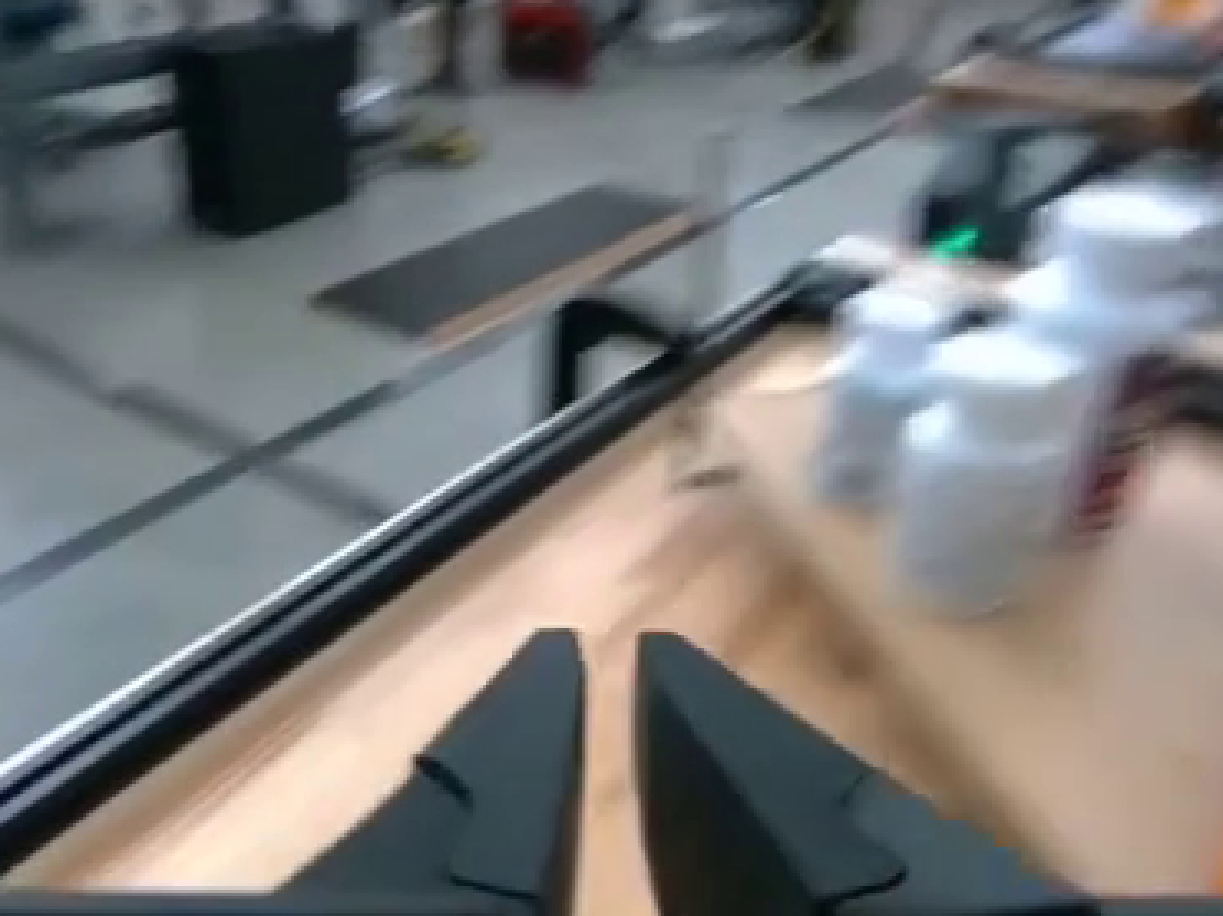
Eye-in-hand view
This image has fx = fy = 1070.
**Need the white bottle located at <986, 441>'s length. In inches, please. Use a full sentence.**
The span of the white bottle located at <986, 441> along its longest direction is 4.3 in.

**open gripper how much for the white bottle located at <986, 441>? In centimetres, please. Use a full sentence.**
The white bottle located at <986, 441> has a width of 5.8 cm.

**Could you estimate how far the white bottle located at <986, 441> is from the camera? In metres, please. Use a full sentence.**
In this image, the depth of the white bottle located at <986, 441> is roughly 0.401 m.

